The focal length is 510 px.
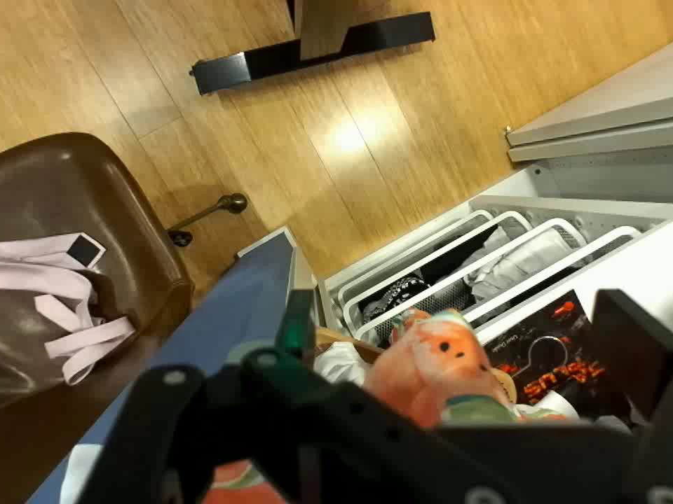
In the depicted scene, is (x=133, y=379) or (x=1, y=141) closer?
(x=133, y=379)

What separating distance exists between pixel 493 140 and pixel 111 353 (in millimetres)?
1181

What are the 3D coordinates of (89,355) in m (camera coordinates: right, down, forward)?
(-0.495, 0.208, 1.052)

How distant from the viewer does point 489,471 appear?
7.4 cm

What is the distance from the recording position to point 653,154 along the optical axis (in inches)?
39.44

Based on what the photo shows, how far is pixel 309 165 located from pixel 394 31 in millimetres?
436

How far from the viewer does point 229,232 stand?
1.527 meters

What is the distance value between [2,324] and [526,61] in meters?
1.494

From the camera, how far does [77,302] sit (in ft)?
3.461

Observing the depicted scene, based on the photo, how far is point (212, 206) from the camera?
1508mm

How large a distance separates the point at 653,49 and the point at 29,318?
5.933 ft

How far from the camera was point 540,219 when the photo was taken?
3.371 feet

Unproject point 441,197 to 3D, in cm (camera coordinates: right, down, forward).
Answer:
(32.0, -16.6, 155.7)

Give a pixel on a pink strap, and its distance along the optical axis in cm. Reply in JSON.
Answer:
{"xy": [54, 279], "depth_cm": 103.8}

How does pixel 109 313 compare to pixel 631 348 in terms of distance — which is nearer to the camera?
pixel 631 348

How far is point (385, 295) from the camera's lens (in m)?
1.148

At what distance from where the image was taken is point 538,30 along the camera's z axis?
1503mm

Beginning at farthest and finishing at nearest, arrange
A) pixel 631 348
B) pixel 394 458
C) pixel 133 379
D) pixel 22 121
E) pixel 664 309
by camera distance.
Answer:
pixel 22 121
pixel 133 379
pixel 664 309
pixel 631 348
pixel 394 458
